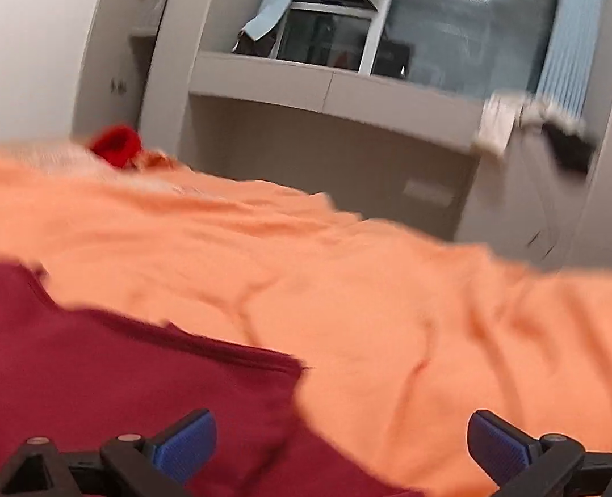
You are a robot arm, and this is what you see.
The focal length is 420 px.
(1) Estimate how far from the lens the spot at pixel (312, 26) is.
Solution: 2.45 m
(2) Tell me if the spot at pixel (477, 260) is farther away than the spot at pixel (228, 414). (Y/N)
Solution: Y
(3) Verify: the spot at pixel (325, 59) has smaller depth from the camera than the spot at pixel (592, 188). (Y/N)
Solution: N
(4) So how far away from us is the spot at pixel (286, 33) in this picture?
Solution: 2.49 m
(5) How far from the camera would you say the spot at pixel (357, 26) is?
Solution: 2.37 m
